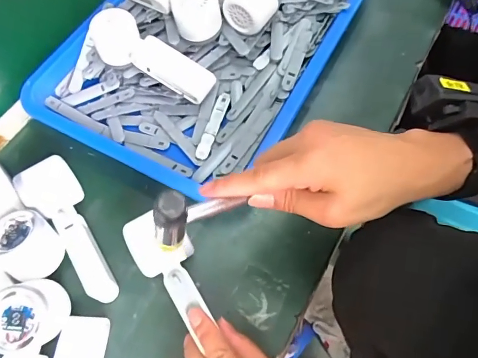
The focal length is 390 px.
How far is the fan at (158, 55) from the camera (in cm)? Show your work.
Endpoints: (91, 20), (202, 100)
Real span ≈ 17.1 cm
Apparent span = √((202 - 91)² + (100 - 20)²) = 137 px
Distance = focal length · real span / apparent span = 390 · 17.1 / 137 = 48.7 cm
